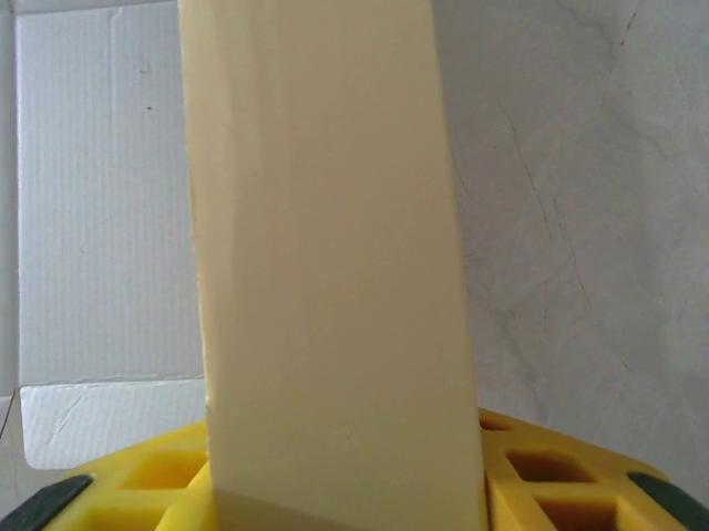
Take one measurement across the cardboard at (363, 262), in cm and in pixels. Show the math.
True size ≈ 3.3 cm
Endpoints: (199, 274), (460, 255)
Apparent size = √((460 − 199)² + (274 − 255)²) = 262 px
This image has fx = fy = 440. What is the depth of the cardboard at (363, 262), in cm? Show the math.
Depth = focal length × true size / apparent size = 440 × 3.3 / 262 = 5.5 cm
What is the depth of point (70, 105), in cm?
20.5
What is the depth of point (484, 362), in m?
0.21
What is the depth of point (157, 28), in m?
0.21
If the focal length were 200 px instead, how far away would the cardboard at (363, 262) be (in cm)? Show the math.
Depth = focal length × true size / apparent size = 200 × 3.3 / 262 = 2.5 cm
